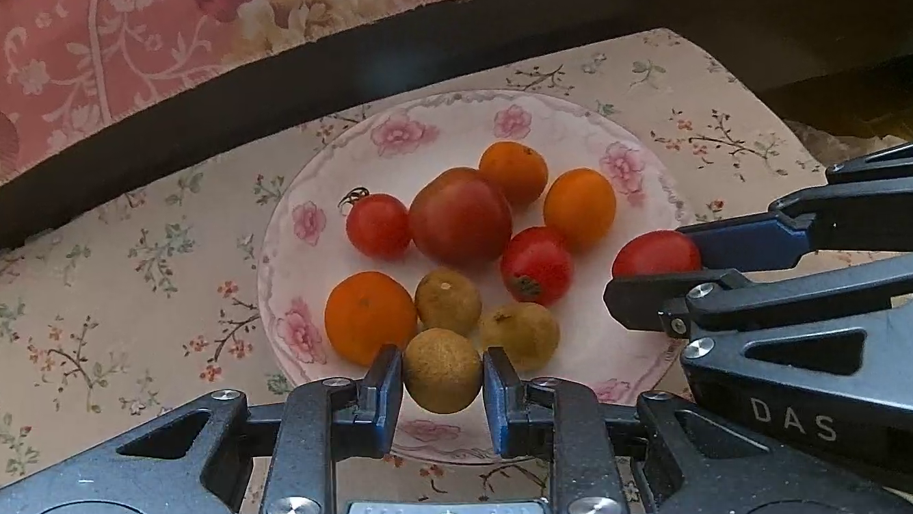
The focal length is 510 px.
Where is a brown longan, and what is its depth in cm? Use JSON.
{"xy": [442, 371], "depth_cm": 14.1}
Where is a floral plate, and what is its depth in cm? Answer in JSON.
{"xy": [326, 183], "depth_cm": 24.0}
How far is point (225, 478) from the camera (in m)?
0.07
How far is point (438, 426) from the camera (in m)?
0.17
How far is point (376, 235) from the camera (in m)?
0.21
